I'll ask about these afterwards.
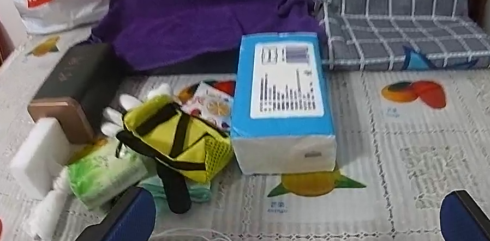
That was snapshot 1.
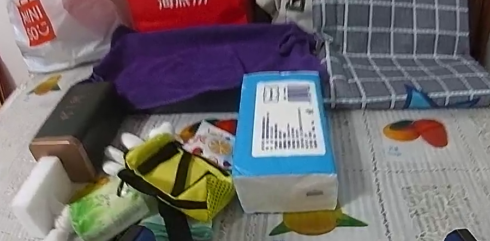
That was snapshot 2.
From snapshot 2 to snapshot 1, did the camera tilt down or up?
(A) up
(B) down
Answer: B
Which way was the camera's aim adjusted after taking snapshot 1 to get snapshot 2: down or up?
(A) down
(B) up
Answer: B
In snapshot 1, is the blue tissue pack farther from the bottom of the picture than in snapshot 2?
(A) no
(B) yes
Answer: B
